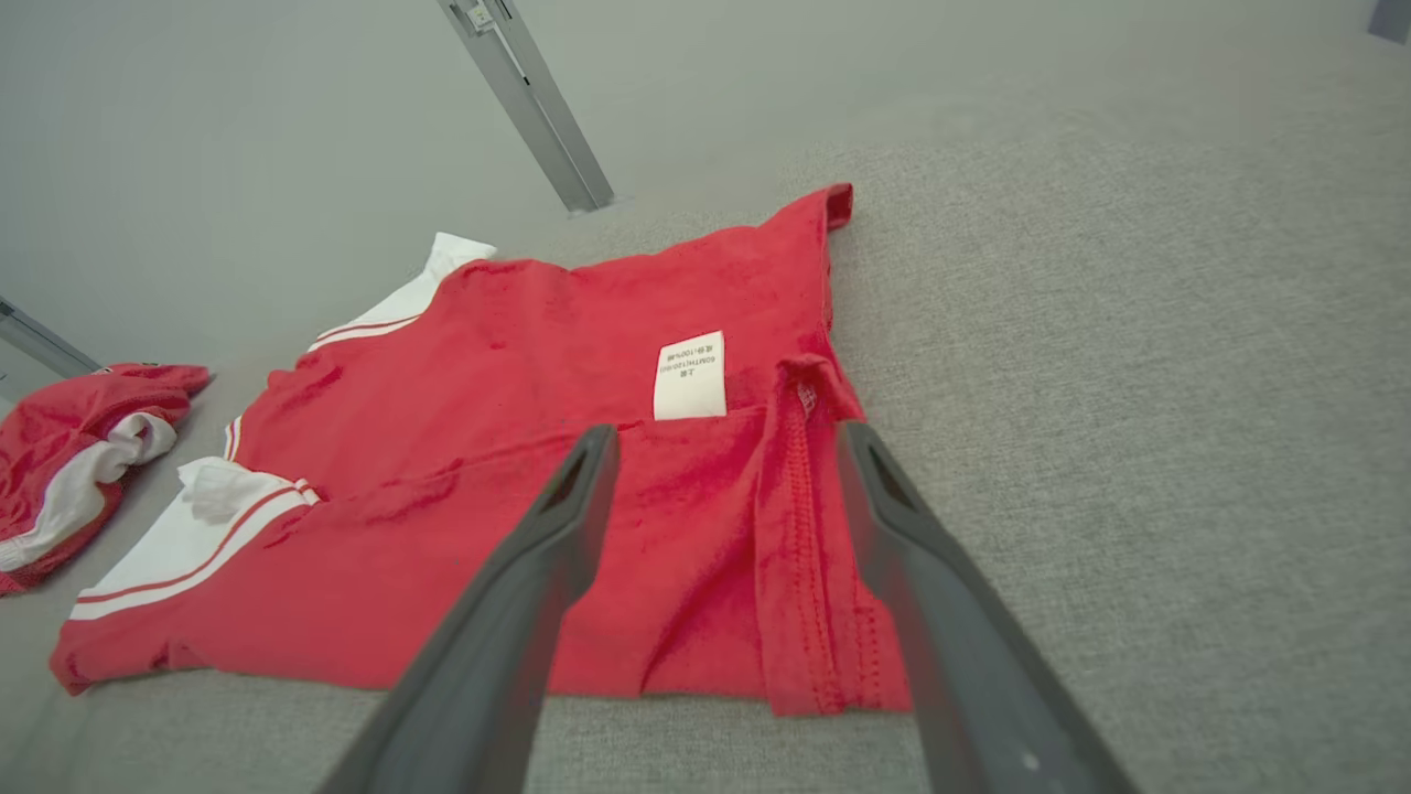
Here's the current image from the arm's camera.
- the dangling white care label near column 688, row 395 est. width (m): 0.025
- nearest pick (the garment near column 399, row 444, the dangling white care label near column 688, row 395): dangling white care label
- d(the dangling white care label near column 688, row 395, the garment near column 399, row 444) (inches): 6.7
